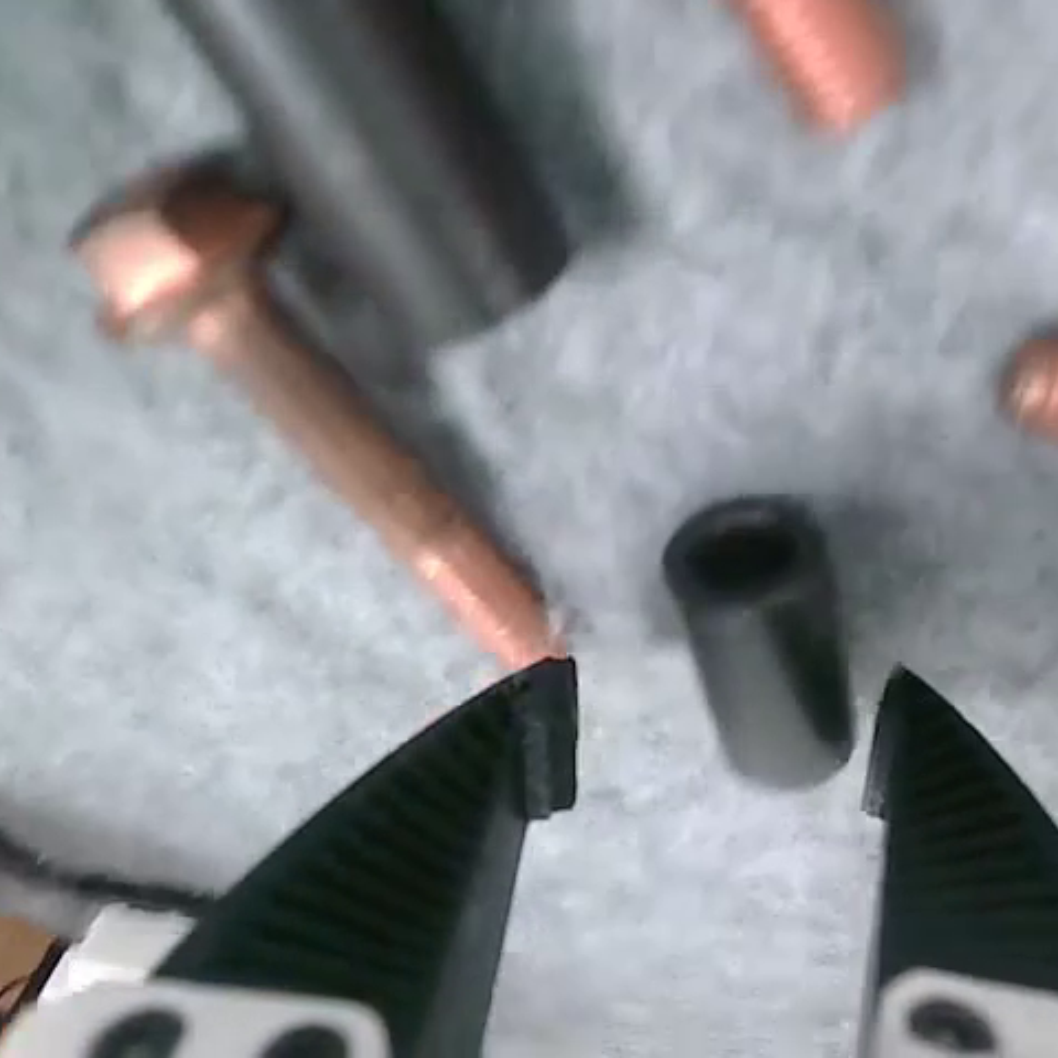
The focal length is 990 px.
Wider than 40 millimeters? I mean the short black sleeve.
nope
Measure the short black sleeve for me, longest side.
37 millimeters or so.
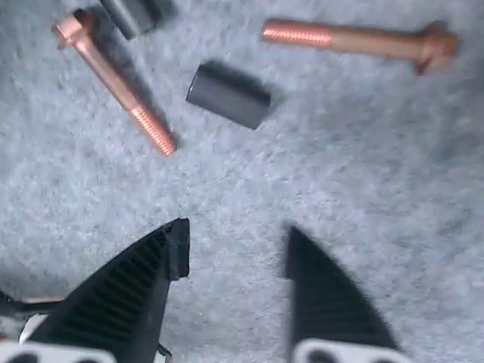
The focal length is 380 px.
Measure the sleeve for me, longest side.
35 millimeters or so.
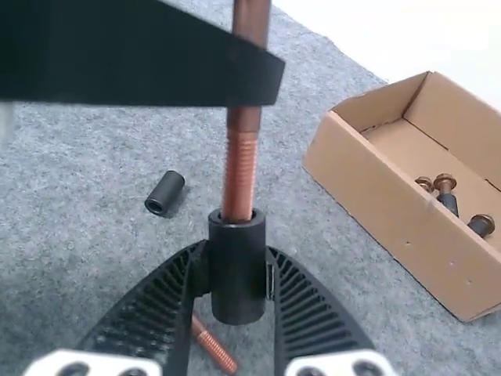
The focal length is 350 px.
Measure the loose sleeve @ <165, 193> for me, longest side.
38 millimeters or so.
